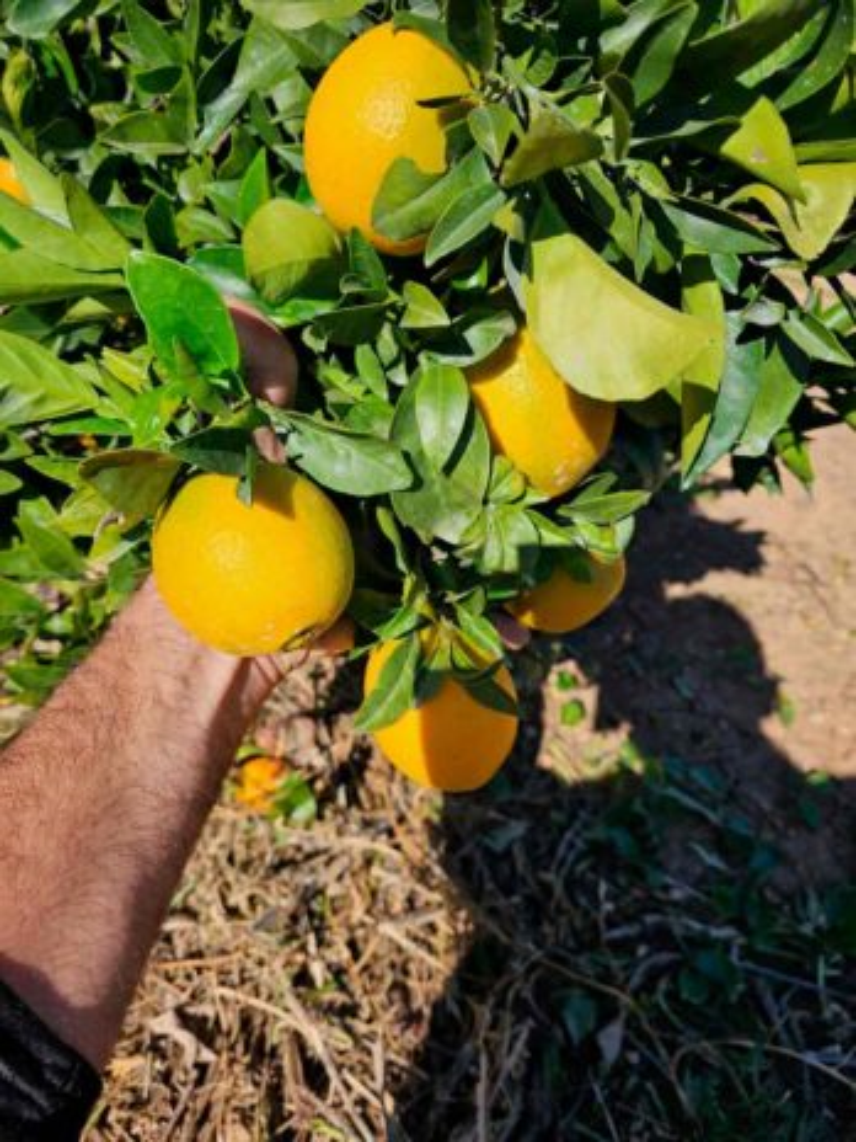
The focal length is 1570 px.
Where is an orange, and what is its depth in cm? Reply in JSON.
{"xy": [377, 124], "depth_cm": 59.1}
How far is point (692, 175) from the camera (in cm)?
63.5
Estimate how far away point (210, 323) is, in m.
0.62
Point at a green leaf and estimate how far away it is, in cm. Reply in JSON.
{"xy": [704, 365], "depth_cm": 62.0}
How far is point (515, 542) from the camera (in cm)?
67.8
